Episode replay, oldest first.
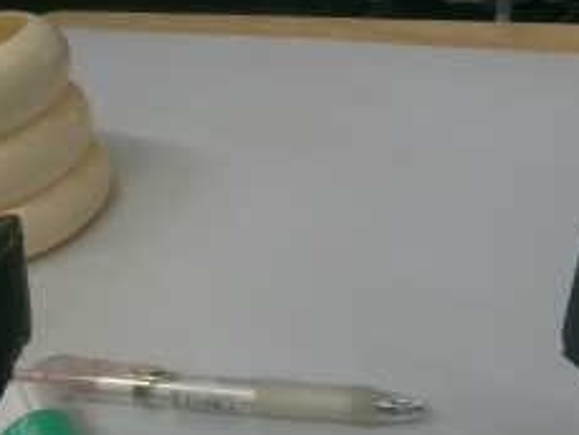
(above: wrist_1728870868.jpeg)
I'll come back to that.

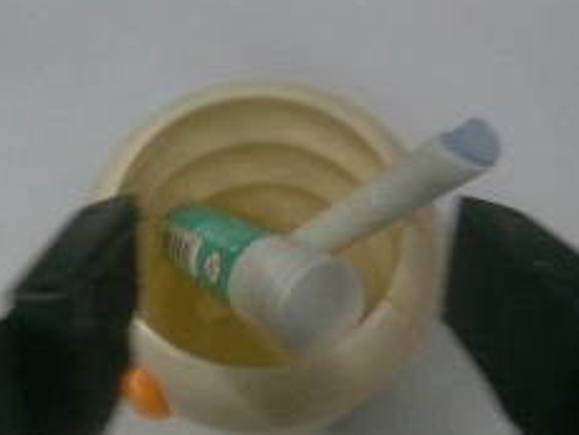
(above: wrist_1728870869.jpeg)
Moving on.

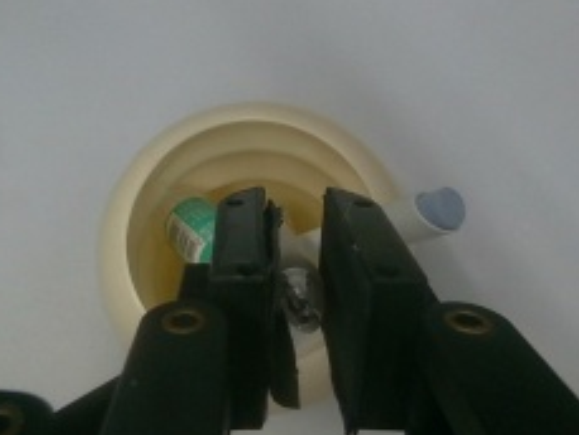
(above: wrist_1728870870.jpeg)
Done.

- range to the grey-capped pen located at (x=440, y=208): 0.140m.
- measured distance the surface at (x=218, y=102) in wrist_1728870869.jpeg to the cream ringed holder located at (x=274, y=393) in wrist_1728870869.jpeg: 0.083m.
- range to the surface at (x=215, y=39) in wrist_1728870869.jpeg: 0.294m.
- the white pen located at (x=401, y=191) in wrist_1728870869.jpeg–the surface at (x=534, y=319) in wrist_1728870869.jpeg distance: 0.059m.
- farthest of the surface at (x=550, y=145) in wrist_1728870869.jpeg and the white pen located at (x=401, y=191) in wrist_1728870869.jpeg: The surface at (x=550, y=145) in wrist_1728870869.jpeg.
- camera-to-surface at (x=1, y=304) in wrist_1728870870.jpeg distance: 0.255m.
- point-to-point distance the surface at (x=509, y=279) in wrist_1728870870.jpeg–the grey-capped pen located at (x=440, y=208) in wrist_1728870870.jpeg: 0.149m.
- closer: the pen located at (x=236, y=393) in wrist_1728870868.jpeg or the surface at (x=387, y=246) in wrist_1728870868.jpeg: The pen located at (x=236, y=393) in wrist_1728870868.jpeg.
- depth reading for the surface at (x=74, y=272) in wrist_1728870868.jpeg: 0.252m.
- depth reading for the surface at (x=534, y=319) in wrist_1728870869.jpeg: 0.076m.
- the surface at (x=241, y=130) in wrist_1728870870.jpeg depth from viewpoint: 0.187m.
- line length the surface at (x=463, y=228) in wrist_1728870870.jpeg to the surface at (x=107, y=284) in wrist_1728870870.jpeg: 0.179m.
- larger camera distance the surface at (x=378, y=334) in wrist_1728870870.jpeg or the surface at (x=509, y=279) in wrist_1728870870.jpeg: The surface at (x=509, y=279) in wrist_1728870870.jpeg.
